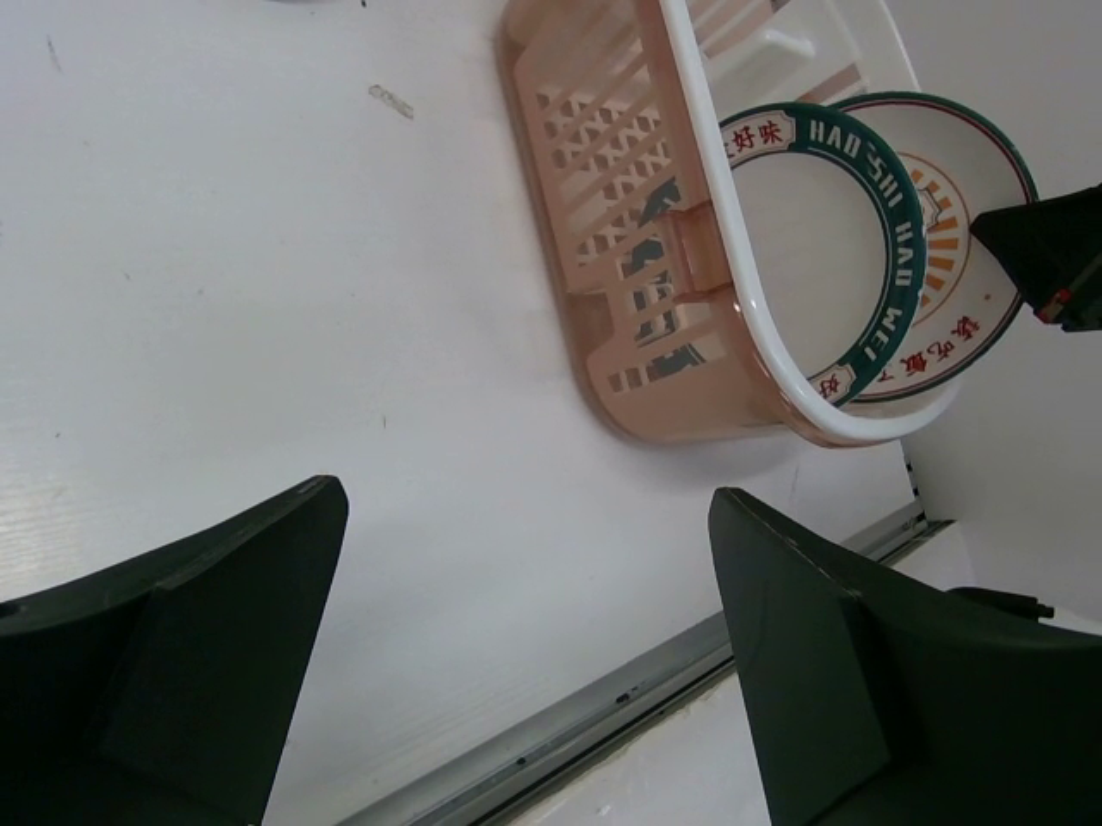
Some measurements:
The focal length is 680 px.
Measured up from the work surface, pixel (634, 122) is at 0.117 m.
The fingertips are 0.216 m off the work surface.
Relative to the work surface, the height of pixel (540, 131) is 0.028 m.
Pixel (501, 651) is 0.000 m above the work surface.
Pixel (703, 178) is 0.156 m above the work surface.
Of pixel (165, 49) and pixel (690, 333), pixel (690, 333) is higher.
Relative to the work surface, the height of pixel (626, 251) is 0.081 m.
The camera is 0.337 m above the work surface.
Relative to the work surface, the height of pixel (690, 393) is 0.095 m.
